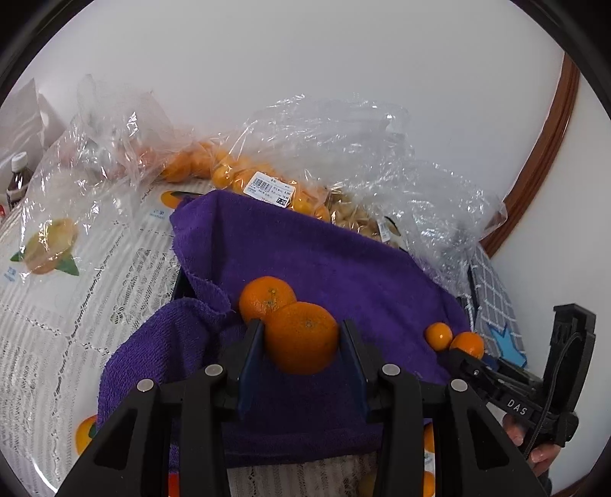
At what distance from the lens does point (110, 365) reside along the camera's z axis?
2.95 inches

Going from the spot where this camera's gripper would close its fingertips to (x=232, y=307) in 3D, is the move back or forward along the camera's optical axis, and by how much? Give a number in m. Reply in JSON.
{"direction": "forward", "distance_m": 0.034}

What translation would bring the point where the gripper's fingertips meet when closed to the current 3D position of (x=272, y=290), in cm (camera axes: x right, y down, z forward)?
(-1.9, -1.8, 2.4)

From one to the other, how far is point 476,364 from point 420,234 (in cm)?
21.8

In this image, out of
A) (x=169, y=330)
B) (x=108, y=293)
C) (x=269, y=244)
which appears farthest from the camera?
(x=269, y=244)

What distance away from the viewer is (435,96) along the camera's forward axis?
30.2cm

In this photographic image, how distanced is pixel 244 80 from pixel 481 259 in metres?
0.555

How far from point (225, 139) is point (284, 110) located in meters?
0.090

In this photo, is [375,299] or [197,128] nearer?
[375,299]

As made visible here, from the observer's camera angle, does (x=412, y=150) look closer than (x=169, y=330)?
No

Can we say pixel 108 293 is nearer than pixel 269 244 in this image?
Yes

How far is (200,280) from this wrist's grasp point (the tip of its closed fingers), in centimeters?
6.6

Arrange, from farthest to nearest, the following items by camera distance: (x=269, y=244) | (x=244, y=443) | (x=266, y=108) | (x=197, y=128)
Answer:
(x=197, y=128) > (x=266, y=108) > (x=269, y=244) > (x=244, y=443)

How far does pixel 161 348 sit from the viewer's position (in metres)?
0.092

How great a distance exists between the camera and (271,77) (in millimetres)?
270

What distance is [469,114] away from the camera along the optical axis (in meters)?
0.321

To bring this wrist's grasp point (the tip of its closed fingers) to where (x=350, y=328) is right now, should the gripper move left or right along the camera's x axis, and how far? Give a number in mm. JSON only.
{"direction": "right", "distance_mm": 23}

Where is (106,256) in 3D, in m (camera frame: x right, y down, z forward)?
(-0.159, -0.007, 0.142)

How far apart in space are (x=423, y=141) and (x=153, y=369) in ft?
1.677

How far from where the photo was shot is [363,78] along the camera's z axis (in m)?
0.284

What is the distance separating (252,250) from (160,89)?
12.63 inches

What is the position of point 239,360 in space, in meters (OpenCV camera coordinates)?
(-0.024, 0.037, 0.083)

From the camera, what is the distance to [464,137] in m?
0.360

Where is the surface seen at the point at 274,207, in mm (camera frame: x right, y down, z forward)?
(-27, -58, 232)

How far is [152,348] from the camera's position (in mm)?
90

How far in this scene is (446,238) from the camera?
1.051 ft

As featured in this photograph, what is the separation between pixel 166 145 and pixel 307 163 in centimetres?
19.2
